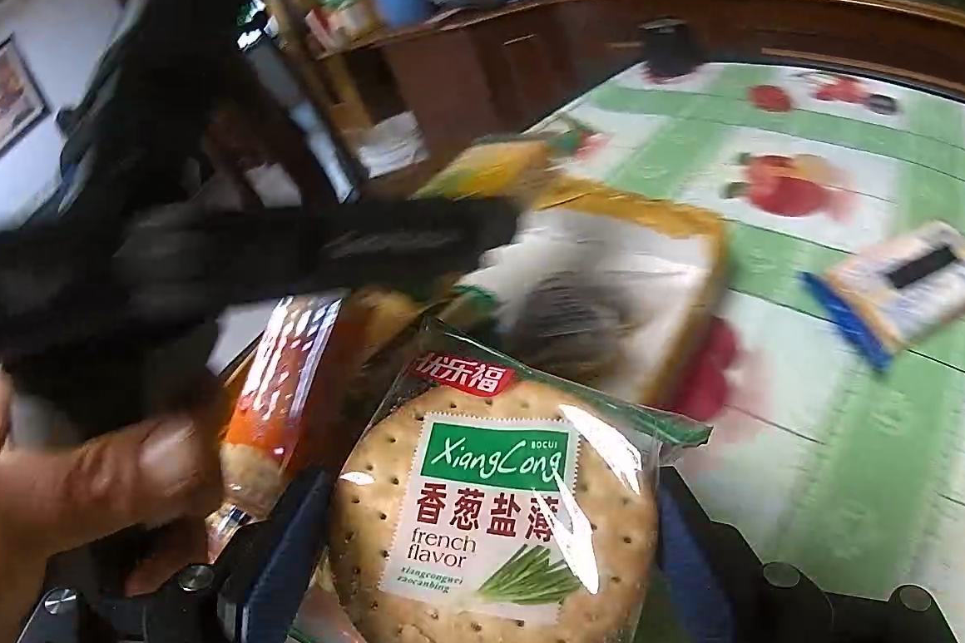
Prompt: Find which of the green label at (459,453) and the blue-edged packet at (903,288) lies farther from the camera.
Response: The blue-edged packet

